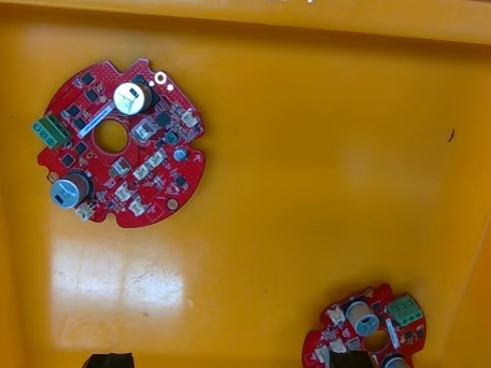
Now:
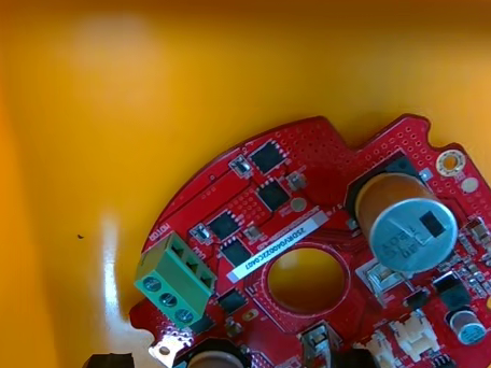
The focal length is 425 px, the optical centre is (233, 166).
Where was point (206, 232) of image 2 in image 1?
[66, 114]
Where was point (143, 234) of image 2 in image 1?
[41, 114]
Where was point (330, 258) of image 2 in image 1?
[122, 129]
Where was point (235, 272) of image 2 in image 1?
[80, 133]
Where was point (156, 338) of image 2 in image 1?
[47, 168]
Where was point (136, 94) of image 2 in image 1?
[36, 51]
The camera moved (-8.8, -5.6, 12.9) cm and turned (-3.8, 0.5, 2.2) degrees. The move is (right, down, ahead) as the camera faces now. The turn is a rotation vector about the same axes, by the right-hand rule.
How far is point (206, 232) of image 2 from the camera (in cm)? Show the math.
Same point in image 1: (66, 114)
Lens distortion: small
With the camera's turn undone = (66, 114) rotated by (3.8, -0.5, -2.2) degrees = (58, 92)
Shift in x = 58 - 206 = -148 px
Pixels from centre = 58 - 233 = -175 px
Depth = (focal length * move right - pixels from centre * move ahead) / shift = (425 * (-8.8) - (-175) * 12.9) / (-148) = (-3740 - (-2257.5)) / (-148) = -1482.5 / (-148) = 10.0 cm
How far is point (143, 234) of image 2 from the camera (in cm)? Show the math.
Same point in image 1: (41, 114)
Lens distortion: small
With the camera's turn undone = (41, 114) rotated by (3.8, -0.5, -2.2) degrees = (32, 92)
Shift in y = 92 - 234 = -142 px
Pixels from centre = 92 - 166 = -74 px
Depth = (focal length * move down - pixels from centre * move ahead) / shift = (425 * (-5.6) - (-74) * 12.9) / (-142) = (-2380 - (-954.6)) / (-142) = -1425.4 / (-142) = 10.0 cm
